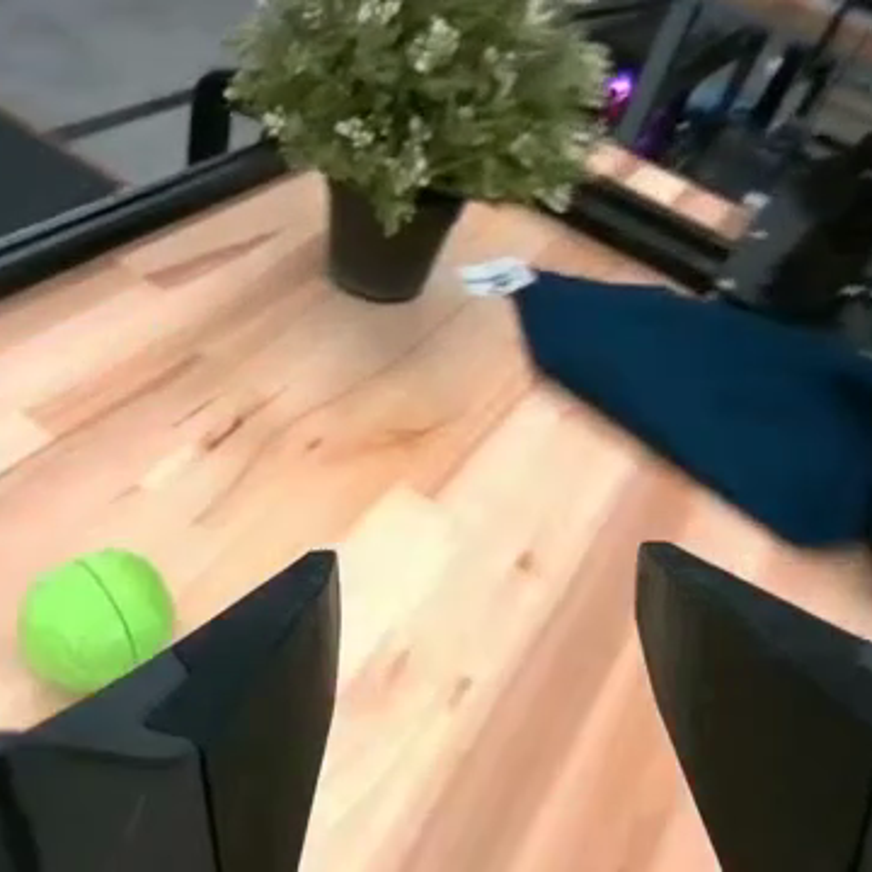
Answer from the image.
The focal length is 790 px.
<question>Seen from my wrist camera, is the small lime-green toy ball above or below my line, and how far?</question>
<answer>The gripper-frame vertical offset from the gripper line to the small lime-green toy ball comes out to 0.090 m down.</answer>
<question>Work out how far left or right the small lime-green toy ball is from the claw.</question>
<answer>Measured left/right from the fingertips, the small lime-green toy ball sits 0.117 m left.</answer>
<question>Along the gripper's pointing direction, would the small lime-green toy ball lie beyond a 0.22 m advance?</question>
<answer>No</answer>
